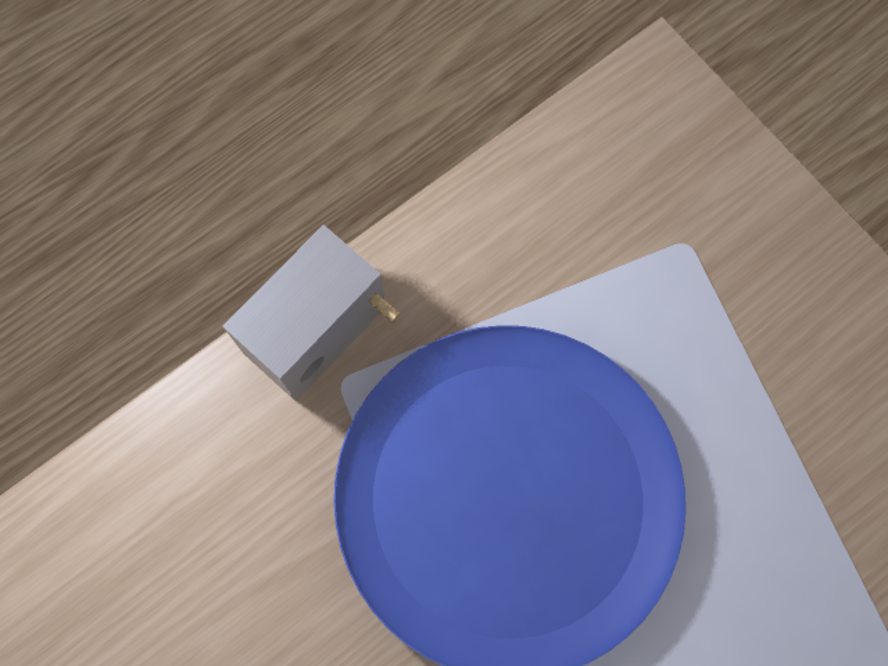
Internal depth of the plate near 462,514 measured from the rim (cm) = 2 centimetres
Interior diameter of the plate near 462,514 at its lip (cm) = 24 centimetres
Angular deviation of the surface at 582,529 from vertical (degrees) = 90°
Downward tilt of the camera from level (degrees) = 75°
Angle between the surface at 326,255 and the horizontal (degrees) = 0°
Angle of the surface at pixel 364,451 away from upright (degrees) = 62°
